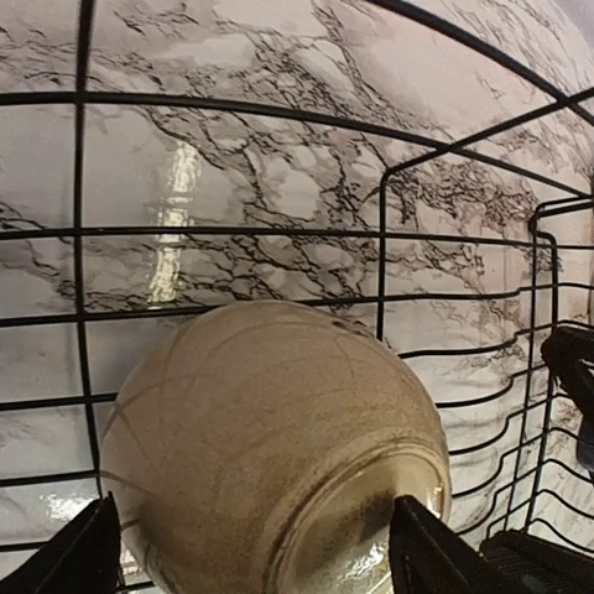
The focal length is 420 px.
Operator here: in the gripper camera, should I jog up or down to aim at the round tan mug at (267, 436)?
Up.
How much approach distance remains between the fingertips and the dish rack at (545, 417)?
14.9 cm.
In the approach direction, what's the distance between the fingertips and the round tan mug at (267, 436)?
0.6 cm.
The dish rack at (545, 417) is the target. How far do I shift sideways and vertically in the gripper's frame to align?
Right: 23.9 cm, then down: 11.0 cm.
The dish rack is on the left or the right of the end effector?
Right.
